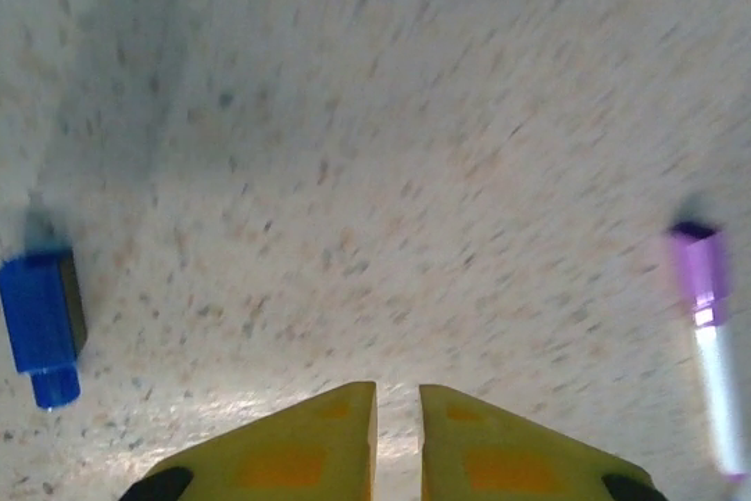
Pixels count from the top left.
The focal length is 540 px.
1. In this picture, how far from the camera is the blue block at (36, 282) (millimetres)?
approx. 109 millimetres
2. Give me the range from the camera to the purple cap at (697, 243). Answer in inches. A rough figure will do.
approx. 6 inches
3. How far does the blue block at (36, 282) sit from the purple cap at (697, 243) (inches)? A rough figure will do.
approx. 7 inches
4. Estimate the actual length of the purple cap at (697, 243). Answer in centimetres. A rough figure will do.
approx. 3 centimetres
